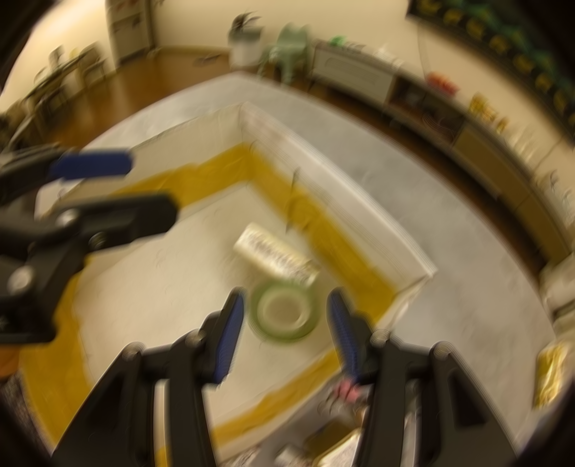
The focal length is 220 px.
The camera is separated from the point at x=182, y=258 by 23.4 cm.
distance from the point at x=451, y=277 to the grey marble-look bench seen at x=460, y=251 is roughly 5.6 cm
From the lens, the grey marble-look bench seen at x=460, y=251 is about 26.4 cm away.
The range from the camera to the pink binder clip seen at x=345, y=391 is 16.3 cm.
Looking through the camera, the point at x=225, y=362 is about 7.6 cm away.
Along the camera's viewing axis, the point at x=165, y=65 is 208.3 cm out.
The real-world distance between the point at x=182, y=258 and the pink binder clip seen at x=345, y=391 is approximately 22.0 cm.
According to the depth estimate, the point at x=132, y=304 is 20.0 cm from the camera.
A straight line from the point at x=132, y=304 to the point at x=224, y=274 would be 11.8 cm long.
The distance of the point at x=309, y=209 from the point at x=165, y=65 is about 352.2 cm.
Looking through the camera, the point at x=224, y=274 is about 22.8 cm away.
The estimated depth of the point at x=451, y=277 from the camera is 24.2 cm.
